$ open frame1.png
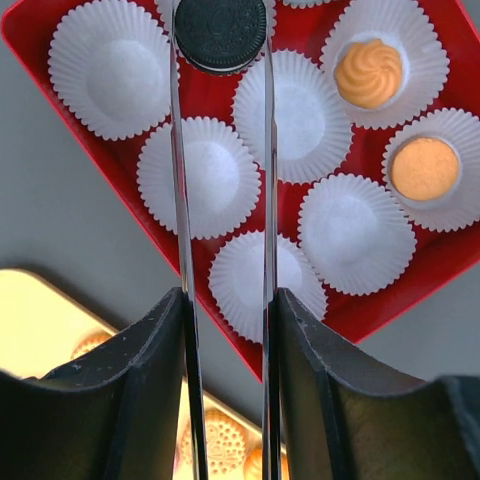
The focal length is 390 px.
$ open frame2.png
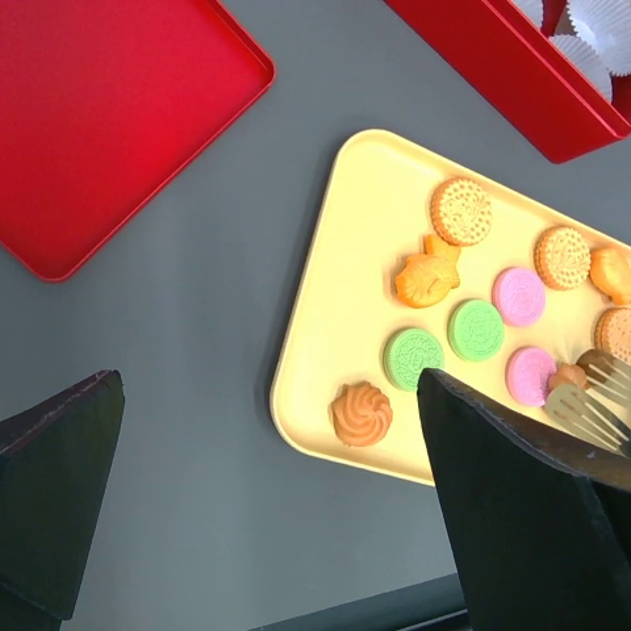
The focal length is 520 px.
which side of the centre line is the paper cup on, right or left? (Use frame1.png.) left
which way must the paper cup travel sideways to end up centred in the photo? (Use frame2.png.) left
